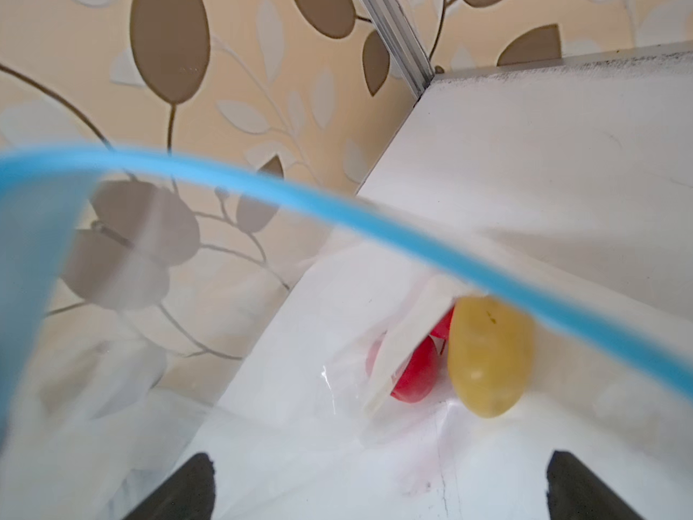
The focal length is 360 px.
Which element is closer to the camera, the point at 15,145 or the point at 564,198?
the point at 564,198

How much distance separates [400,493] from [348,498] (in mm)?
53

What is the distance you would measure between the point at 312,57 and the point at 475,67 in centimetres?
24.9

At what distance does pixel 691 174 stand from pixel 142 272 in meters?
0.58

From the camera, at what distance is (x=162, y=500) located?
7.9cm

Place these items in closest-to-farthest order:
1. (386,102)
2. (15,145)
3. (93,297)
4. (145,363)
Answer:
1. (15,145)
2. (93,297)
3. (145,363)
4. (386,102)

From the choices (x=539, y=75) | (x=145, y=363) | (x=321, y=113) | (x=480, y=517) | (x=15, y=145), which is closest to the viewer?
(x=480, y=517)

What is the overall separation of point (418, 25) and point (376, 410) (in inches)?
21.00

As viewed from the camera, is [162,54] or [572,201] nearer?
[572,201]

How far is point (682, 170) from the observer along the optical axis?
0.878 ft

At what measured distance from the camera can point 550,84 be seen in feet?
1.34

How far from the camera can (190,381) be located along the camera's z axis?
0.55 meters

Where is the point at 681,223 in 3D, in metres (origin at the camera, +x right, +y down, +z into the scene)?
(0.252, -0.026, 0.248)

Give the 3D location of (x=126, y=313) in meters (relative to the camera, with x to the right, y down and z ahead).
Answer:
(-0.275, 0.064, 0.488)

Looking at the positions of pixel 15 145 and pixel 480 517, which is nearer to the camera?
pixel 480 517

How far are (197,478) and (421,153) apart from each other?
471 mm

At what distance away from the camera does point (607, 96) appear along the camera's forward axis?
0.35m

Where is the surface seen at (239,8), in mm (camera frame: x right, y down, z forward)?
(-130, -293, 472)

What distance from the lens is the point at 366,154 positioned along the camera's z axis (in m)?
0.63

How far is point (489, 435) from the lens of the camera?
263 mm

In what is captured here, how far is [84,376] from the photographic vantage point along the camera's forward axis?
479 mm

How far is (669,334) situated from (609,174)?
0.15 meters

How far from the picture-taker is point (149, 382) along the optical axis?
1.719 feet
